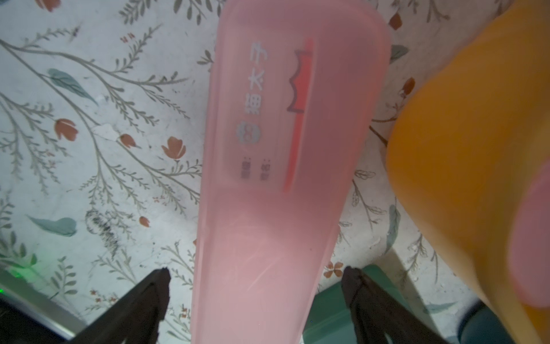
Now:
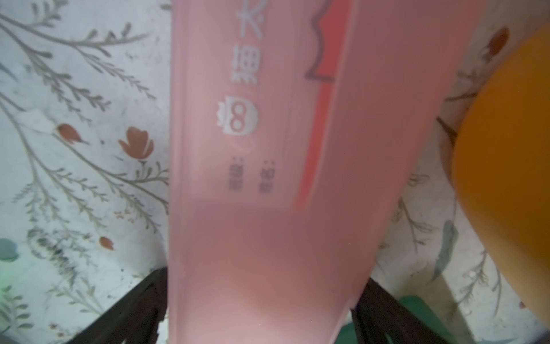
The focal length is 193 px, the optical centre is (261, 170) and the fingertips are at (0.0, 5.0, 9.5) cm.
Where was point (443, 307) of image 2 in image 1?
[396, 275]
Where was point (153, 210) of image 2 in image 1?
[181, 196]
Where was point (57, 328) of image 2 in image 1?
[96, 294]
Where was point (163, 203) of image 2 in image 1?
[189, 191]
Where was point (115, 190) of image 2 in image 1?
[155, 181]
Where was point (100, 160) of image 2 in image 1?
[147, 159]
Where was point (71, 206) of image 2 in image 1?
[121, 193]
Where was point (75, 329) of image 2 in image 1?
[110, 295]
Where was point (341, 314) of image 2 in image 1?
[318, 269]
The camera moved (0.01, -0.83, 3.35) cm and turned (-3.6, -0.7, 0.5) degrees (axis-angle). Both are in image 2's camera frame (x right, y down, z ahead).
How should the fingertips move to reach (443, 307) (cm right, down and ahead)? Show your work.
In image 1: (396, 275)
Lens distortion: small
Without the rotation = (396, 275) rotated by (3.6, 0.7, -0.5) degrees = (396, 259)
Disparity in y = 259 - 307 = -48 px
Pixels from centre = 259 - 170 = 89 px
Depth = (focal length * move down - pixels from centre * move ahead) / disparity = (193 * (-0.83) - 89 * 3.35) / (-48) = (-160.19 - 298.15) / (-48) = -458.34 / (-48) = 9.5 cm
Right of the camera: about 9.0 cm
Down from the camera: about 6.4 cm
Offset = (right, down, depth) - fingertips = (9.0, 6.4, 9.5) - (0.0, 5.0, 9.5) = (9.0, 1.4, 0.0) cm
Between the fingers? no
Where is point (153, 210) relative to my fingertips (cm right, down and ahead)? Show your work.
In image 1: (181, 196)
Lens distortion: small
Without the rotation = (181, 196) rotated by (3.6, 0.7, -0.5) degrees = (184, 184)
Disparity in x = 184 - 153 = 31 px
Pixels from centre = 184 - 261 = -77 px
Depth = (focal length * move right - pixels from centre * move ahead) / disparity = (193 * 0.01 - (-77) * 3.35) / 31 = (1.93 - (-257.95)) / 31 = 259.88 / 31 = 8.4 cm
Right of the camera = (x - centre x) * depth / focal length = (153 - 261) * 8.4 / 193 = -4.7 cm
Down from the camera = (y - centre y) * depth / focal length = (210 - 170) * 8.4 / 193 = 1.7 cm
Offset = (right, down, depth) - fingertips = (-4.7, 1.7, 8.4) - (0.0, 5.0, 9.5) = (-4.7, -3.3, -1.1) cm
Between the fingers? no
